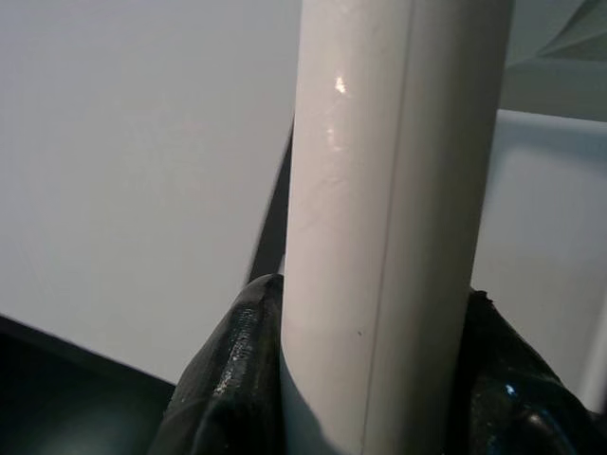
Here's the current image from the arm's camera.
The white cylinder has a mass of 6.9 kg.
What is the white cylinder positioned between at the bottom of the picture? It is between two black gripper fingers.
Give the depth of the spot at [243, 319] relative to the camera. Roughly 6.8 cm
Camera-to-point located at [394, 218] range? Roughly 5.7 cm
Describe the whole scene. A smooth white cylinder runs from the top to the bottom of the view, with a thin seam line along its length. Shiny black gripper fingers are on either side of it near the bottom. Behind it are plain pale surfaces, with dark areas at the lower left and along an edge.
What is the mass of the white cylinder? The white cylinder has a mass of 6.9 kg.
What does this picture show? It shows a close-up of a glossy white cylindrical object between black gripper fingers, against a pale background.
